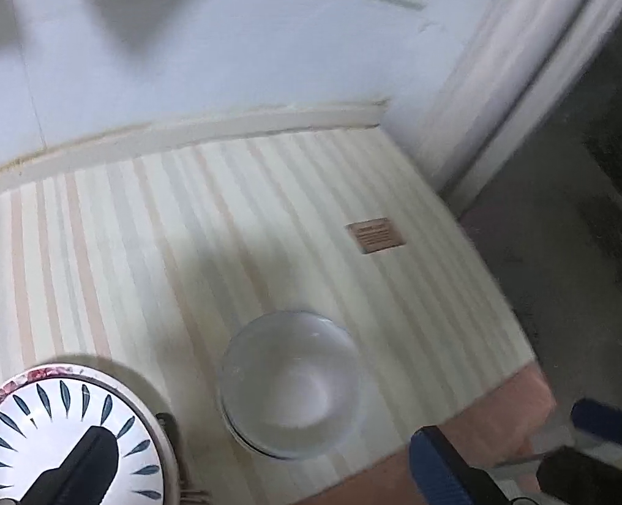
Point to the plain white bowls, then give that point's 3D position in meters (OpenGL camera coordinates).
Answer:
(290, 384), at (-0.017, -0.118, -0.326)

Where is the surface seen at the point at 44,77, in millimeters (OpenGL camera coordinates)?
(-278, 212, -308)

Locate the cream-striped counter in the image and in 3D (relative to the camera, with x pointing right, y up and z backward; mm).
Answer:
(137, 249), at (-193, 8, -392)

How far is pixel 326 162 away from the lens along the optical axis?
0.56 m

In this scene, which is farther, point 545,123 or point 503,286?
point 503,286

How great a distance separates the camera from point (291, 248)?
45.2cm

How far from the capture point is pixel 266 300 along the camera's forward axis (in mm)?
405

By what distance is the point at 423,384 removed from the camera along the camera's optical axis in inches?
16.00

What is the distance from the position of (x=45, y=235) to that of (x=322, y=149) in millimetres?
410

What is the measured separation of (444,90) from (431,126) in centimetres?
7.2

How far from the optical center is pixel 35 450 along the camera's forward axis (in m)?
0.23

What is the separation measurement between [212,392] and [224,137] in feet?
1.18

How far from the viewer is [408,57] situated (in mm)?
550

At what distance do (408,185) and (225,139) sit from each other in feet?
0.95

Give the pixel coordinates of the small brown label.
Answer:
(373, 235)

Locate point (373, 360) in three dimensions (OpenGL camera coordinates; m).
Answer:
(0.071, -0.118, -0.404)

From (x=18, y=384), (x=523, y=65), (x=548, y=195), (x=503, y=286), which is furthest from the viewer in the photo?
(x=503, y=286)

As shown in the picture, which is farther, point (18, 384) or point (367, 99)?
point (367, 99)

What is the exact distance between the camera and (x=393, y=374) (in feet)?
1.32

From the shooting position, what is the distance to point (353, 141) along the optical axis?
0.61 meters
